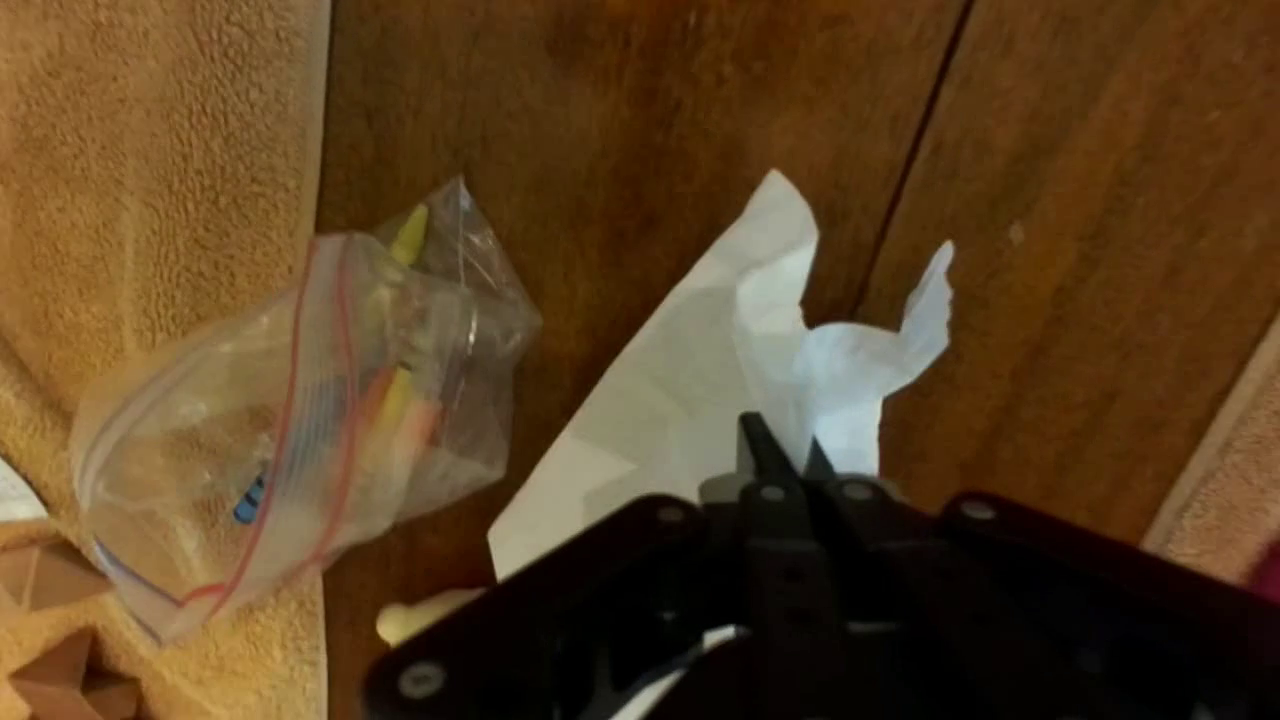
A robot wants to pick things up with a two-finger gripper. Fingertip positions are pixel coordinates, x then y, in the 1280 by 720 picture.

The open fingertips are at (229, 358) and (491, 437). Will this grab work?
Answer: Yes

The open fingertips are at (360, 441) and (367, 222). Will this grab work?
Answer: No

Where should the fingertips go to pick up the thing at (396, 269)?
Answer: [[250, 503], [348, 570]]

